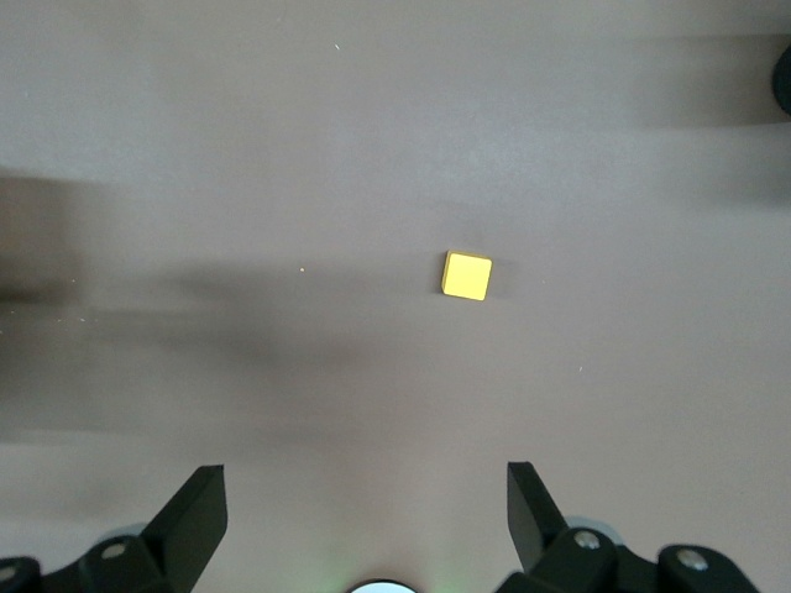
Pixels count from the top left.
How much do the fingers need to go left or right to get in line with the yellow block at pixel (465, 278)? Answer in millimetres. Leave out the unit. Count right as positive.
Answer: 94
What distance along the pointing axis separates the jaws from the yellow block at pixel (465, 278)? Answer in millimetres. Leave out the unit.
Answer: 414
